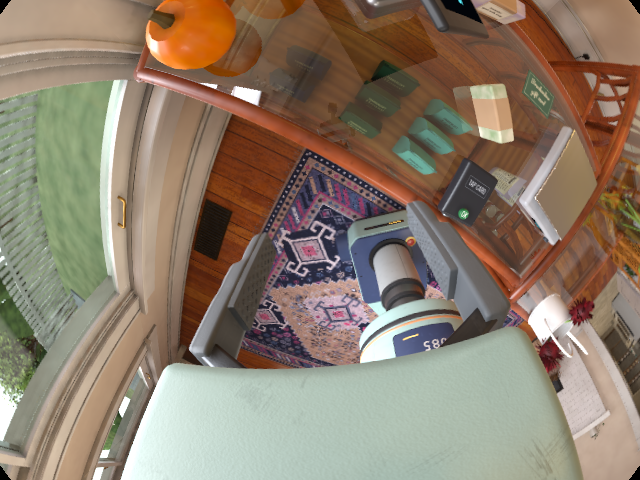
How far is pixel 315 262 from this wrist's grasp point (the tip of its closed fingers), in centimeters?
119.4

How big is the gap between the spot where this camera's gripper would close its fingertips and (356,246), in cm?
84.7

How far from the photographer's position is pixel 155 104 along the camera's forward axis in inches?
16.26

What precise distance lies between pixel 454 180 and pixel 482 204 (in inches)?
2.67

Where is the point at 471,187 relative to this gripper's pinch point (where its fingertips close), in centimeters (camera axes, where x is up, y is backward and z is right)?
(7.7, -18.0, 22.9)

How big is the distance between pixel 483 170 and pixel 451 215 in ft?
0.305

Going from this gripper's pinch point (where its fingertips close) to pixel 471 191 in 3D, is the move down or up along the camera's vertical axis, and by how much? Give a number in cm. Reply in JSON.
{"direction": "up", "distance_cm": 7.1}

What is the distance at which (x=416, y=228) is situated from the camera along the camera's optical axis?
0.359ft

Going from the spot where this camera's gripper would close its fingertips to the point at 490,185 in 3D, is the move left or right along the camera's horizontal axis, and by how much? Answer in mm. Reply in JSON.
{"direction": "right", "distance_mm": 268}

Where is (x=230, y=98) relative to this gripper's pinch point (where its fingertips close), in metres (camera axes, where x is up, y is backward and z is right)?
(0.205, -0.157, -0.144)

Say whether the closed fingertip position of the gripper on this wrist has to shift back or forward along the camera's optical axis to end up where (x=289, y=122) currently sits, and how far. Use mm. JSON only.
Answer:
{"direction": "forward", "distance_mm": 178}

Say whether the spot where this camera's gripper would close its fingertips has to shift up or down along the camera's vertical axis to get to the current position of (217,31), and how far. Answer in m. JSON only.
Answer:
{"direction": "up", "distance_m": 0.230}

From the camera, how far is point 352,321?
157.6cm

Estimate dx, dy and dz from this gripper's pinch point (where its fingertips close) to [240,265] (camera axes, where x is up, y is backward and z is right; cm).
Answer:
(-1.9, 2.4, -4.9)

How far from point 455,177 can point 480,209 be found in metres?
0.073

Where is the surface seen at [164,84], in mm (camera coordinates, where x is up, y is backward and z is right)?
(258, -271, -258)

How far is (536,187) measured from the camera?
29.3 centimetres

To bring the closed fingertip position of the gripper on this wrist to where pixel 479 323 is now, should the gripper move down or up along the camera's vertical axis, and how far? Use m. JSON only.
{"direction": "down", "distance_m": 0.030}

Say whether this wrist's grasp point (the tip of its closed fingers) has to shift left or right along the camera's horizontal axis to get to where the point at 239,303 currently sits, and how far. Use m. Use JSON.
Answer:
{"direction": "left", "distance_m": 0.043}

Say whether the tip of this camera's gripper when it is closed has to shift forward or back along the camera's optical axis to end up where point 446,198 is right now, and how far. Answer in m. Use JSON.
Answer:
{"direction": "forward", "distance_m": 0.202}
